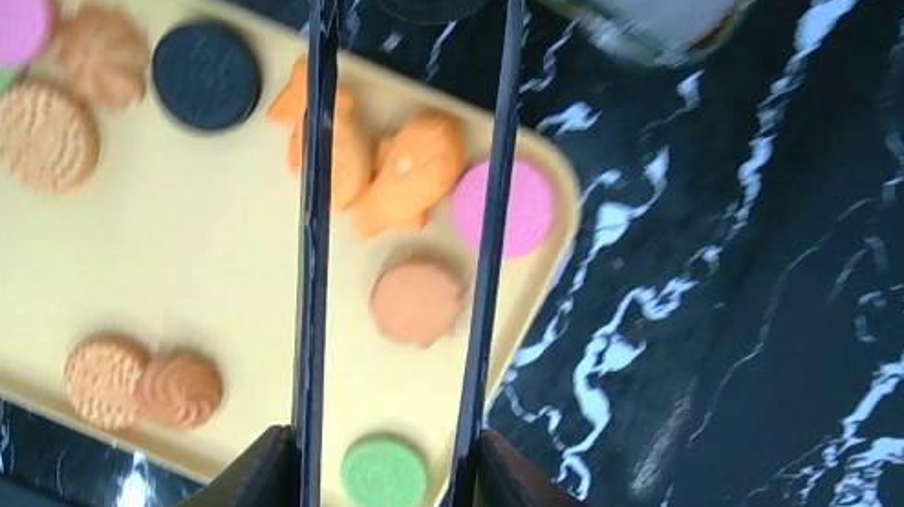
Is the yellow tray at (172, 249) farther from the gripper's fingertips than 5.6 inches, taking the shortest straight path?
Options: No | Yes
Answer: Yes
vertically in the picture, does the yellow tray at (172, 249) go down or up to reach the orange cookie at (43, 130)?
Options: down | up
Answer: up
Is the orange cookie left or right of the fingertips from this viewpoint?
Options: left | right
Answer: left
